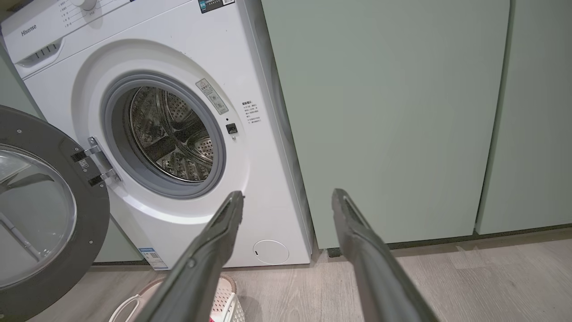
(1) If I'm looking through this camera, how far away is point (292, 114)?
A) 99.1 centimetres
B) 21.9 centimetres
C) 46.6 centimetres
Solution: C
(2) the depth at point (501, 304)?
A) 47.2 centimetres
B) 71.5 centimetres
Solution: A
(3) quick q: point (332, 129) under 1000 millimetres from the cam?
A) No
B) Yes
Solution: B
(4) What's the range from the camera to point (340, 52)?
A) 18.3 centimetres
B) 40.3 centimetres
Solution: B
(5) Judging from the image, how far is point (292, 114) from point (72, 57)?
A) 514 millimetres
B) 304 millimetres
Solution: A
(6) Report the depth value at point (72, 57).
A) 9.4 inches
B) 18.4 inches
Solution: B
